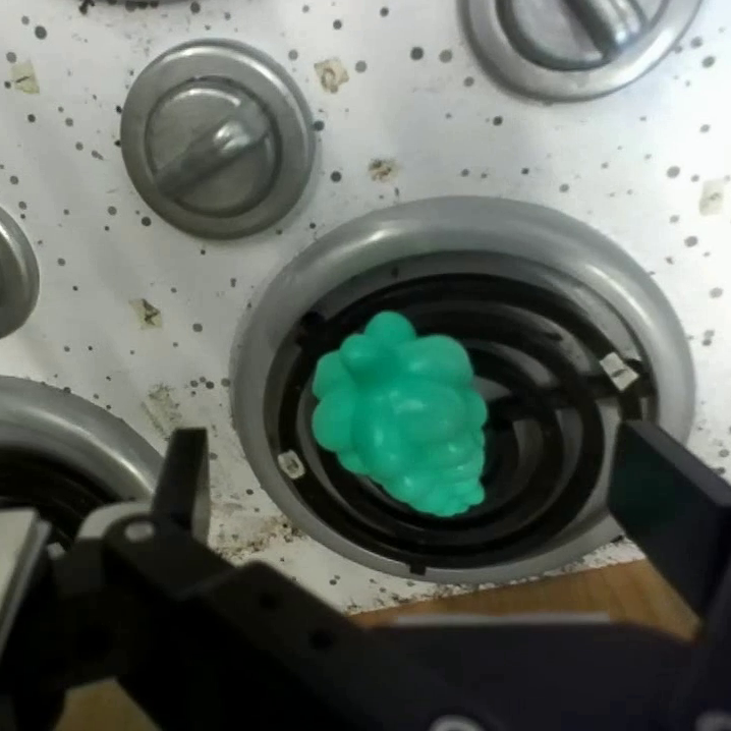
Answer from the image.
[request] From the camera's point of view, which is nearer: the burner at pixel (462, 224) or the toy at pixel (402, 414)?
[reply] the toy
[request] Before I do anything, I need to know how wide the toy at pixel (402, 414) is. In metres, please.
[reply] 0.041 m
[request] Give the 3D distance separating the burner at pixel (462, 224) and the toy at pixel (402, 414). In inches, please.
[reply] 2.4 in
